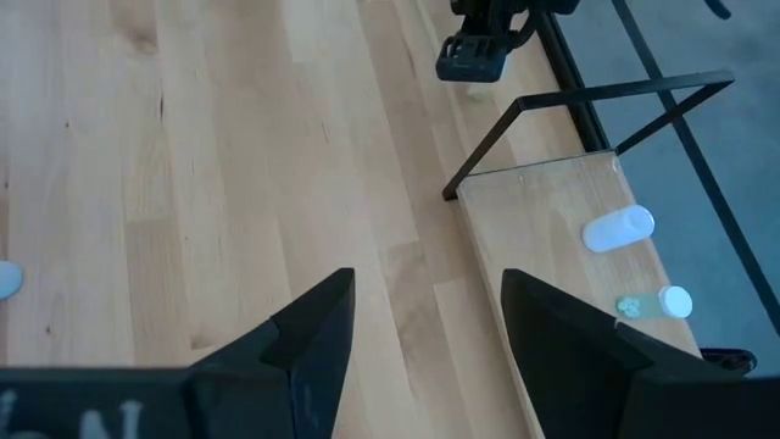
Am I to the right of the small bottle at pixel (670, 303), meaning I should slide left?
no
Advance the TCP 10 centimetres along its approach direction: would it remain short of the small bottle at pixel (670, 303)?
yes
